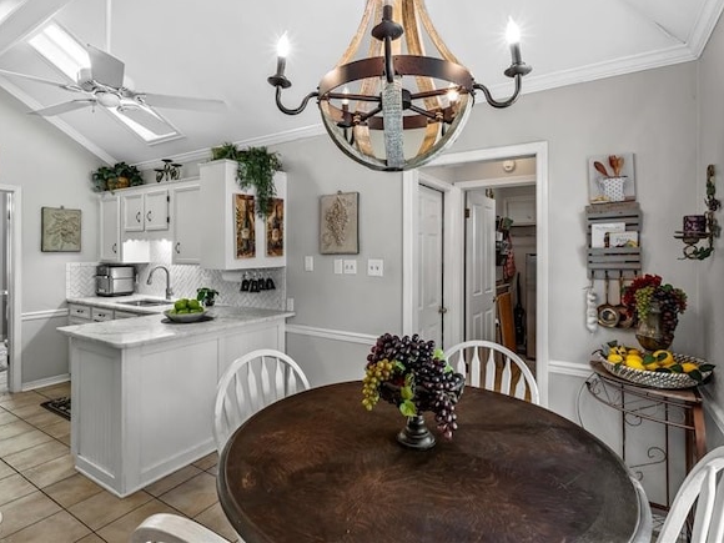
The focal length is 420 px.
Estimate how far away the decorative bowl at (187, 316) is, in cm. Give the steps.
Edges: (164, 315), (206, 316)
Physical span ≈ 31.1 cm
Span in the image = √((206 − 164)² + (316 − 315)²) = 42 px
Depth = focal length × physical span ÷ span in the image = 420 × 31.1 ÷ 42 = 311.0 cm
